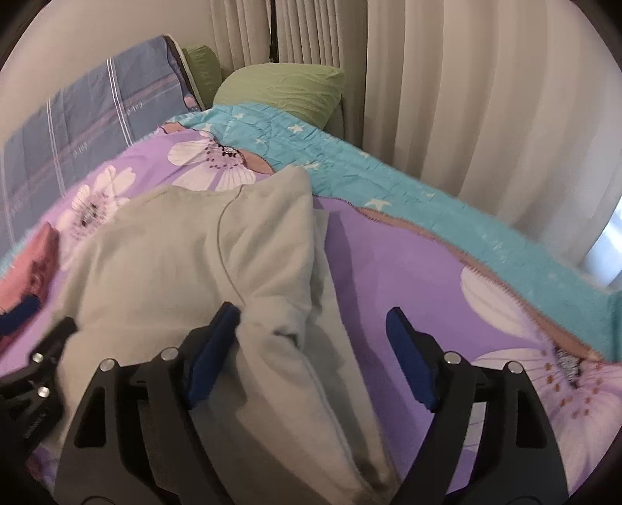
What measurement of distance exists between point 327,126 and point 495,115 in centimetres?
37.1

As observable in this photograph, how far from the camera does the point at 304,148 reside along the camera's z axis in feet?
1.125

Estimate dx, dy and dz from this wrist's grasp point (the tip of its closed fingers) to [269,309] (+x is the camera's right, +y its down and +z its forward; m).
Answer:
(-0.018, -0.010, -0.032)

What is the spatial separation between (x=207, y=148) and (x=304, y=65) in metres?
0.327

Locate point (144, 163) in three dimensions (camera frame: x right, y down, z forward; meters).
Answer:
(-0.318, -0.158, 0.354)

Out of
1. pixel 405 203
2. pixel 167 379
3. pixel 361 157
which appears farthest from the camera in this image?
pixel 361 157

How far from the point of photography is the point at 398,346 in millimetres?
91

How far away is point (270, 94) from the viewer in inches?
18.39

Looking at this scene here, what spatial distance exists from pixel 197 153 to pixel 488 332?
0.421 m

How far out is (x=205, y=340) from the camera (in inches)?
3.07

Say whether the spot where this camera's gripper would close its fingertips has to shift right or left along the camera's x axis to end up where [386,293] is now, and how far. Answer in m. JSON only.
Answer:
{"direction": "right", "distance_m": 0.043}

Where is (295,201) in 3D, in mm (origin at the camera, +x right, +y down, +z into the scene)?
(-11, -30, 158)

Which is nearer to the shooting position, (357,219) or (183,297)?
(183,297)

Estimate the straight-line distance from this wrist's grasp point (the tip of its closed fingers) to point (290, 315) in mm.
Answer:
37

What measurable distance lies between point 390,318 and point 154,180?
0.380 metres

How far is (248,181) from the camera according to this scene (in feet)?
0.945

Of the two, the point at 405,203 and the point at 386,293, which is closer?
the point at 386,293

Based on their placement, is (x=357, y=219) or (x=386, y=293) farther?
(x=357, y=219)

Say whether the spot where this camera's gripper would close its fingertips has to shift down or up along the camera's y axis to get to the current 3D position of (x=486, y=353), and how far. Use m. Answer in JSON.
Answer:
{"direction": "down", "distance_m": 0.021}

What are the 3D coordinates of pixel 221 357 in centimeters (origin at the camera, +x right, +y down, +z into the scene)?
(-3.6, 4.4, 8.3)

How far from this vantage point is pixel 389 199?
0.744ft

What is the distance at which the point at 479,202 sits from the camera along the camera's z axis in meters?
0.460

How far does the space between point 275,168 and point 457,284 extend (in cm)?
26.6

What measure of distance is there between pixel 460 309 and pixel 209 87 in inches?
41.45

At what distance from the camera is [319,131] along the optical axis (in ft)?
1.245

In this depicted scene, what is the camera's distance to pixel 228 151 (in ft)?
1.106

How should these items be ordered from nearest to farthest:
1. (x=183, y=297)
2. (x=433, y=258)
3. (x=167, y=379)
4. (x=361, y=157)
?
(x=167, y=379), (x=183, y=297), (x=433, y=258), (x=361, y=157)
